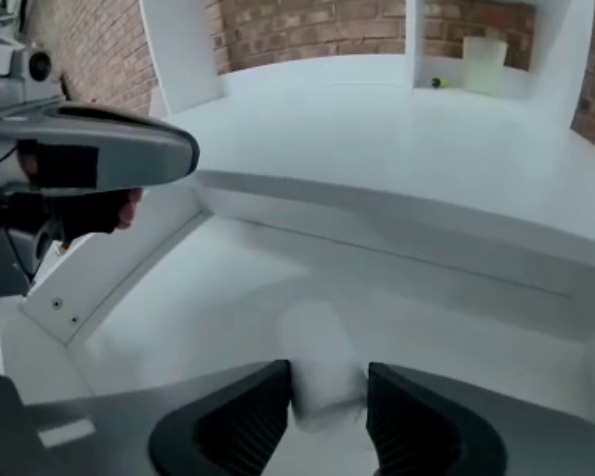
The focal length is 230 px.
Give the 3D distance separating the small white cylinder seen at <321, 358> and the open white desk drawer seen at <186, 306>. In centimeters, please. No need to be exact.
about 19 cm

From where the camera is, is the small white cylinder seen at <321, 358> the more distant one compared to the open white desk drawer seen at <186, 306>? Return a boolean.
false

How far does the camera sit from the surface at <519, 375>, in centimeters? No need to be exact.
about 11 cm

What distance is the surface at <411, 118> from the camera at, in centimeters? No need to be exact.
about 23 cm

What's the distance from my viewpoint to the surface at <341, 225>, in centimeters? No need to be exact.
about 25 cm

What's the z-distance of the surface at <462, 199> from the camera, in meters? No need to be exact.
about 0.09 m

